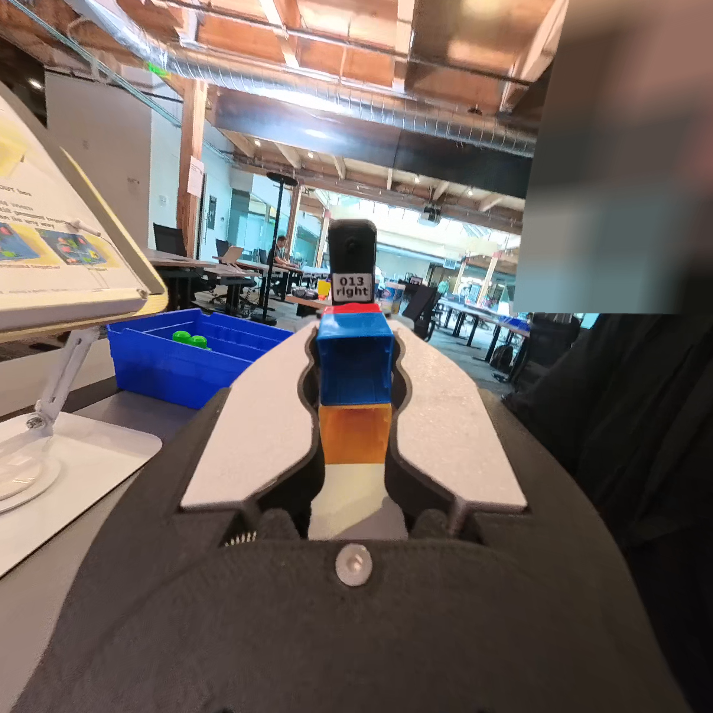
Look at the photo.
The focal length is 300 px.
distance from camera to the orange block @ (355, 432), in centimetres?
Maybe 13.5cm.
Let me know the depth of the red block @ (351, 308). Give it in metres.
About 0.146m from the camera.
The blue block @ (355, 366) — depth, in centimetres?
Roughly 12.4cm from the viewpoint.
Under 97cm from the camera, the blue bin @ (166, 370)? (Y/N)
Y
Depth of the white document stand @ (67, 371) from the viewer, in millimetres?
Around 304mm.
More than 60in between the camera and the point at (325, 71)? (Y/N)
Y
